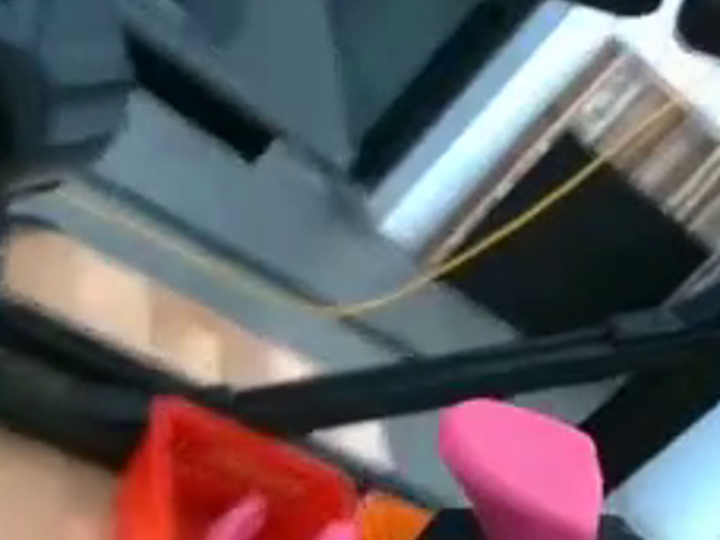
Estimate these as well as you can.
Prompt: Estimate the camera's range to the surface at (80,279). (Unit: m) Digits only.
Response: 0.597

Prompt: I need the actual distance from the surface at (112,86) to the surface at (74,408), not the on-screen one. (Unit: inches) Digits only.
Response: 6.3

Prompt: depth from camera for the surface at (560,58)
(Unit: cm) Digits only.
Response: 324.8

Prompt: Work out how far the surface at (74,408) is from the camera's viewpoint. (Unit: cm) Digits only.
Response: 48.1

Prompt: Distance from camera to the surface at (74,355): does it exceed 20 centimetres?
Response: yes

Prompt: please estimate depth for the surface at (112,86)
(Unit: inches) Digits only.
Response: 15.9

